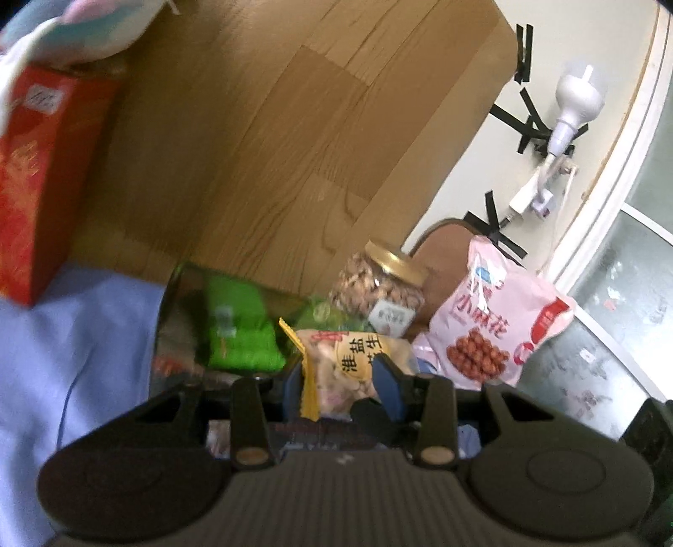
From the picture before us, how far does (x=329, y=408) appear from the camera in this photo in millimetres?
145

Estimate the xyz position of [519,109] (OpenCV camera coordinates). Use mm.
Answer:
(273, -281, 373)

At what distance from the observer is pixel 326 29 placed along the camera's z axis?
0.236 m

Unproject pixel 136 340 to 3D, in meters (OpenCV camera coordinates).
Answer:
(-0.180, 0.044, 0.226)

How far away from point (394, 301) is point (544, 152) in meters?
0.363

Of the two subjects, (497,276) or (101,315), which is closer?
(101,315)

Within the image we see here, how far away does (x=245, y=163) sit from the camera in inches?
11.92

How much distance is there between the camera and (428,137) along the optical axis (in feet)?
1.147

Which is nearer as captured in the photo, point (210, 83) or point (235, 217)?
point (210, 83)

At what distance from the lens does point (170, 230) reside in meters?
0.311

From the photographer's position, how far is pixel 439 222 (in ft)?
1.422

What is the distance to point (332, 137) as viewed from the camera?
0.316 metres

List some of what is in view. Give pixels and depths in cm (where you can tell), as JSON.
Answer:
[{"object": "nut jar", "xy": [379, 290], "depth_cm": 35.5}, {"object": "box", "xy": [177, 320]}]

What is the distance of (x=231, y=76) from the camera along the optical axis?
0.242m

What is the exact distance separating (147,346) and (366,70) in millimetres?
346

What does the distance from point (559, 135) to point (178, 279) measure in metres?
0.484

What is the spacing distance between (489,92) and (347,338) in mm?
398

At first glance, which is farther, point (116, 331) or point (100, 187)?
point (100, 187)
